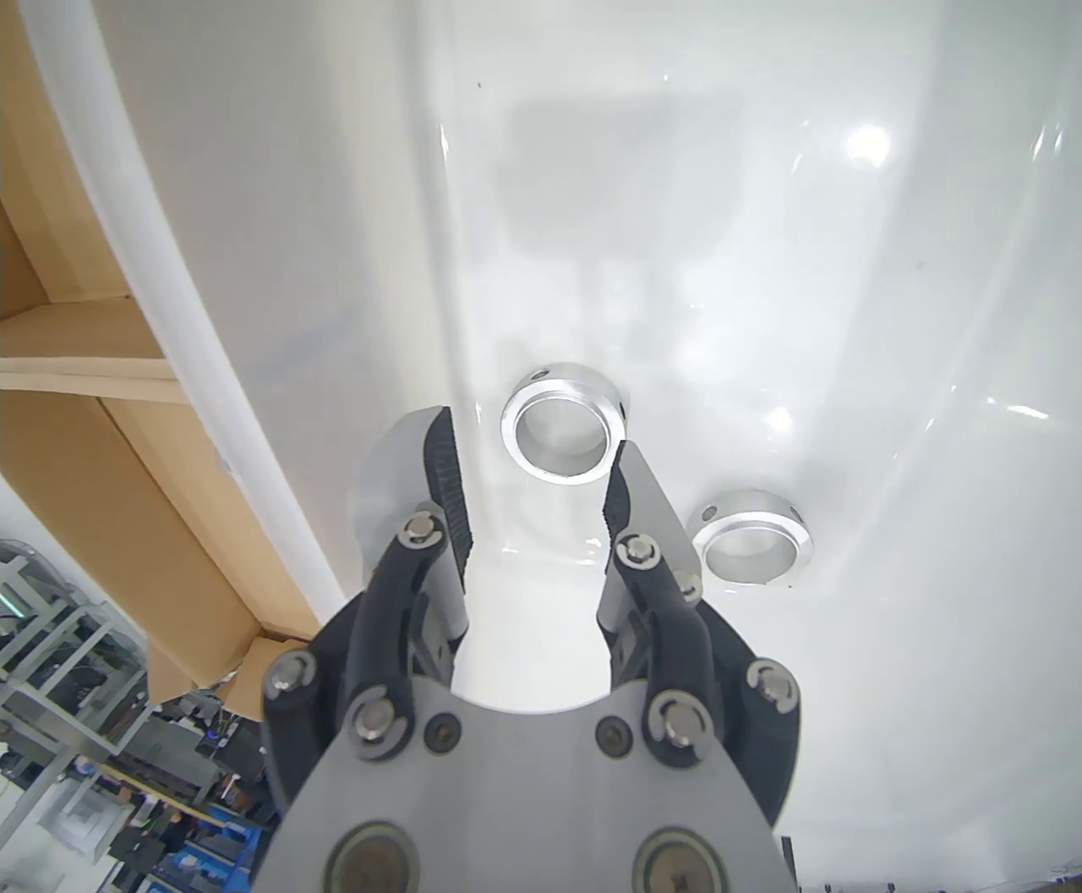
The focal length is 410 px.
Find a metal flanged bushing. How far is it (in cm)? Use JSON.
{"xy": [565, 417], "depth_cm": 16.5}
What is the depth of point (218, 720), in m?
2.735
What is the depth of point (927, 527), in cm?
16.0
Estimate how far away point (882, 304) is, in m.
0.120
